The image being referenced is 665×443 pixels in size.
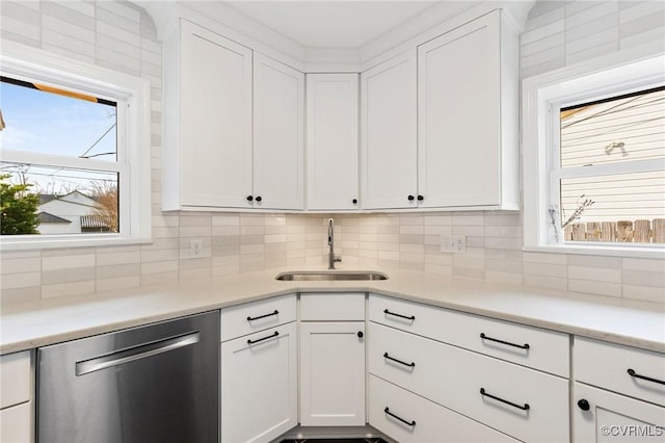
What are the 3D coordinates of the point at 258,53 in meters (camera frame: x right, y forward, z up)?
(-0.46, 2.03, 1.03)

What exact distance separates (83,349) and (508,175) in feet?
6.49

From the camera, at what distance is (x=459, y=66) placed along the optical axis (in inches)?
70.5

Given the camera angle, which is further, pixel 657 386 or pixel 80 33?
pixel 80 33

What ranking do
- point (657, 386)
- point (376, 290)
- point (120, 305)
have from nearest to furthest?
1. point (657, 386)
2. point (120, 305)
3. point (376, 290)

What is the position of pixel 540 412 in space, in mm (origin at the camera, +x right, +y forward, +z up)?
(772, 1225, -706)

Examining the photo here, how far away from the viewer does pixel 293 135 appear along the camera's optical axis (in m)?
2.23

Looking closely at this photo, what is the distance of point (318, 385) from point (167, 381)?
828 mm

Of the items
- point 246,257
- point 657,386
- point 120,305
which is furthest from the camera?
point 246,257

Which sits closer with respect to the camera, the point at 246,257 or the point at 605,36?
the point at 605,36

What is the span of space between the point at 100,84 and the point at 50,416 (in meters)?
1.50

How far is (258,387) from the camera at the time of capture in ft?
5.40

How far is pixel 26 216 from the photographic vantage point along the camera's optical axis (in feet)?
5.07

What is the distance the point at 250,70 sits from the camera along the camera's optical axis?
78.5 inches

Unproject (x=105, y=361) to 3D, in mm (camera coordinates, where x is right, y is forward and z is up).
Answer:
(-791, 1151, -487)

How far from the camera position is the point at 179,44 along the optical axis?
1726 millimetres

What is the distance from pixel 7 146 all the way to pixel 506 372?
2.38 metres

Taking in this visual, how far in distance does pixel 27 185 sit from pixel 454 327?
6.83 feet

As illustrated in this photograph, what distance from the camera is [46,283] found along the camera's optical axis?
1516mm

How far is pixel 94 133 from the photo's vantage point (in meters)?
1.76

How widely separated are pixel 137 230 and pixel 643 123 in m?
2.64

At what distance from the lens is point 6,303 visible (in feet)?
4.65
